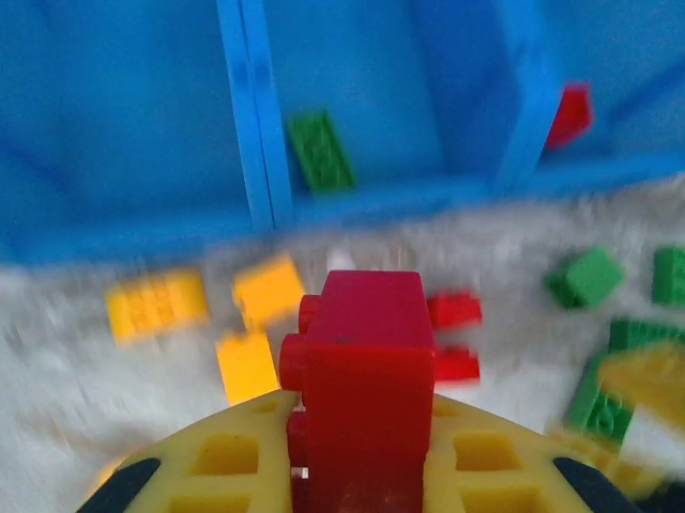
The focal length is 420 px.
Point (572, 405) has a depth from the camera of 31 cm.
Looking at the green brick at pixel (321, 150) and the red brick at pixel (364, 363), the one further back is the green brick.
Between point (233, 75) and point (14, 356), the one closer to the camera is point (233, 75).
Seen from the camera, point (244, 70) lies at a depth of 21 cm.
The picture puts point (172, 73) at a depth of 32 cm.
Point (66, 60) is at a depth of 31 cm.
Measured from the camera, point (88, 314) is 28 cm away.
